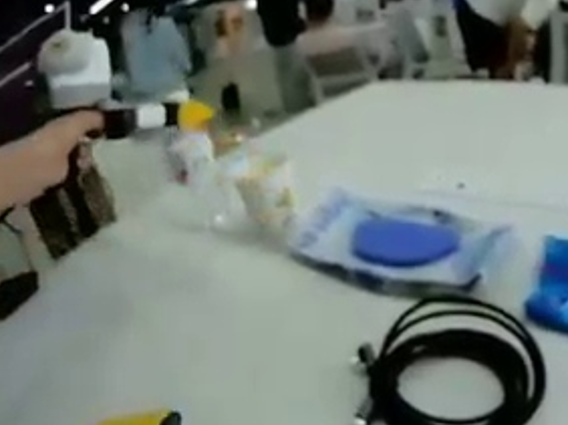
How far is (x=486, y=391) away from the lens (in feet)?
0.745

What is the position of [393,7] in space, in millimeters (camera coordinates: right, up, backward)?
(783, 1678, -3108)

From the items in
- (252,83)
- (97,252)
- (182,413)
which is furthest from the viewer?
(252,83)

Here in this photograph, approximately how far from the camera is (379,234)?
0.408 m

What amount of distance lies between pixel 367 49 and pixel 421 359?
2915mm

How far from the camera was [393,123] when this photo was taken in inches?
29.97

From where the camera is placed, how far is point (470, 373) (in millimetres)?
245

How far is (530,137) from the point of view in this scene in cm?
55.8

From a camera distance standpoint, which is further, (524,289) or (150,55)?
(150,55)

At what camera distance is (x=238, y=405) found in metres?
0.283

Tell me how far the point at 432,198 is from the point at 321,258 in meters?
0.160

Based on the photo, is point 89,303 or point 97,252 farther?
point 97,252

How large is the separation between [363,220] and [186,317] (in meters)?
0.207

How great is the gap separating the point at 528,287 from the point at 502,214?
0.123m

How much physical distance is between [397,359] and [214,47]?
5.601 meters

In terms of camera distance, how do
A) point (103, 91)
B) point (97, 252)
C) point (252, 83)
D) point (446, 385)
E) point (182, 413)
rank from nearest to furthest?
point (446, 385)
point (182, 413)
point (103, 91)
point (97, 252)
point (252, 83)

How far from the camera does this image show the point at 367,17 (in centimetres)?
281.5

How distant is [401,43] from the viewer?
10.276 ft

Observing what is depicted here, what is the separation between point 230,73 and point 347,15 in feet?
8.428

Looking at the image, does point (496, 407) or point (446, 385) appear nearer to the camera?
point (496, 407)

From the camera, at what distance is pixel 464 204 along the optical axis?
436mm

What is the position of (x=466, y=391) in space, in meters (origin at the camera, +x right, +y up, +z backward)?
(0.108, -0.114, -0.233)

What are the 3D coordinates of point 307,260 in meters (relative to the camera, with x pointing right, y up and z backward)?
(0.023, -0.048, -0.426)
